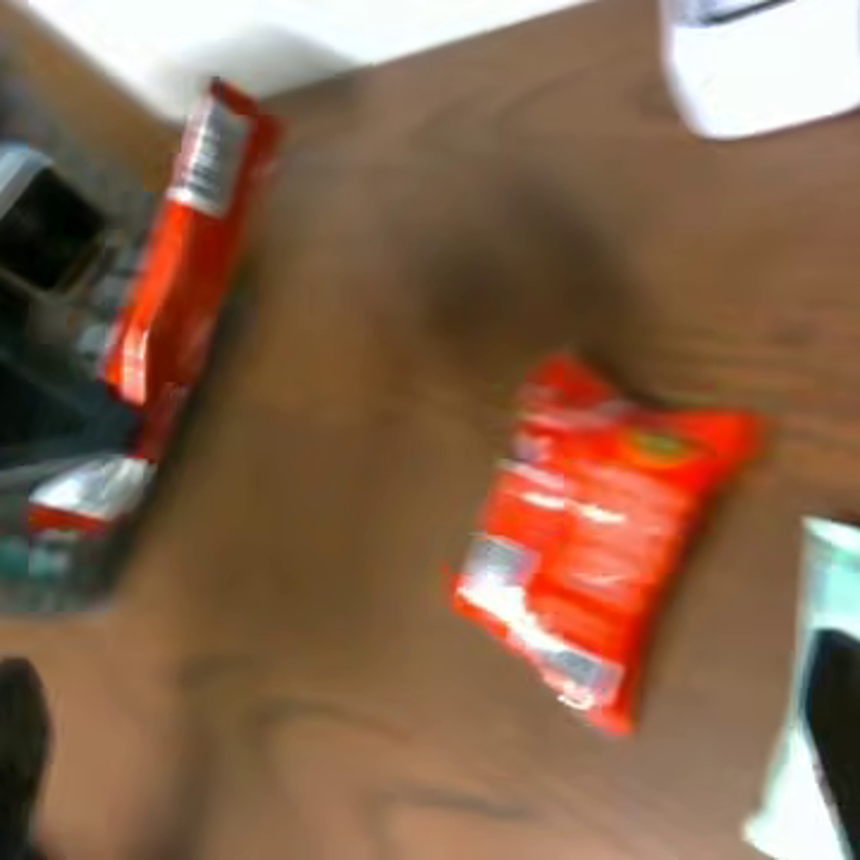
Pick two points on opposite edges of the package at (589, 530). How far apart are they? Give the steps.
True size ≈ 13.6 cm
Edge pixels: (532, 661), (643, 407)
Size in pixels = √((643 - 532)² + (661 - 407)²) = 277 px
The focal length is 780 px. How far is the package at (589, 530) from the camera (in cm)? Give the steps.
Distance = focal length · true size / size in pixels = 780 · 13.6 / 277 = 38.3 cm
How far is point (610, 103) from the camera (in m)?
0.507
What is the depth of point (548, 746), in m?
0.368
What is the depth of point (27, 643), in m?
0.685
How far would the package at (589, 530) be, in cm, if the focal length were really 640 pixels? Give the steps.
Distance = focal length · true size / size in pixels = 640 · 13.6 / 277 = 31.4 cm
